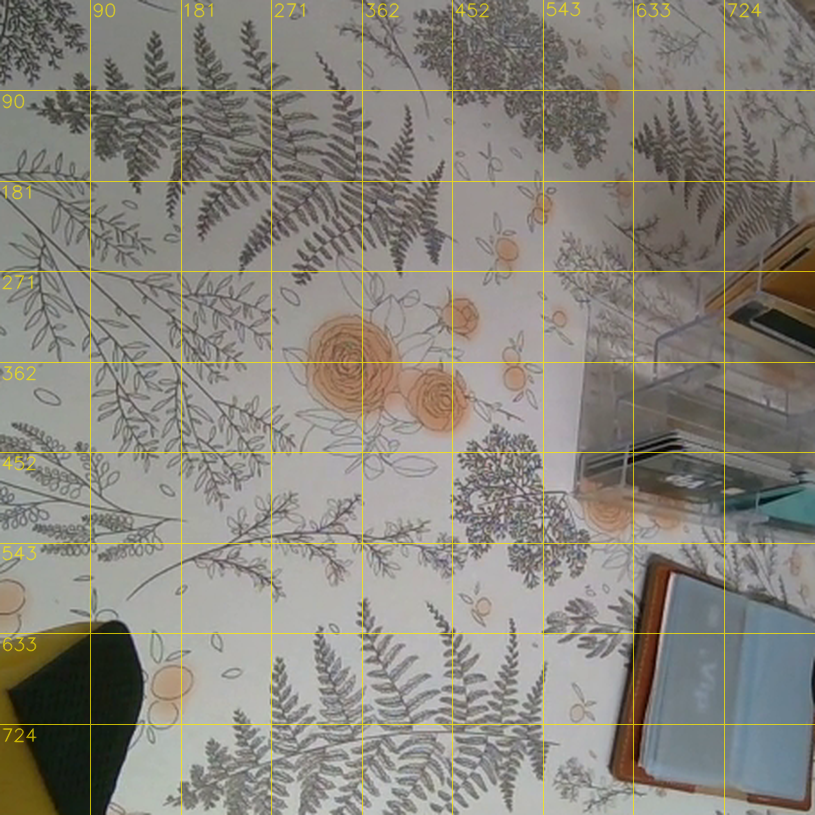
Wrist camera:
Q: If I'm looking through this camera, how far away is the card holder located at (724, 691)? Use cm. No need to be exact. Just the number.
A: 36
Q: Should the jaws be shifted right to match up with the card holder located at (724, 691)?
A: Yes.
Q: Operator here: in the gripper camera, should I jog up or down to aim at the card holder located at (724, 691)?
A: down
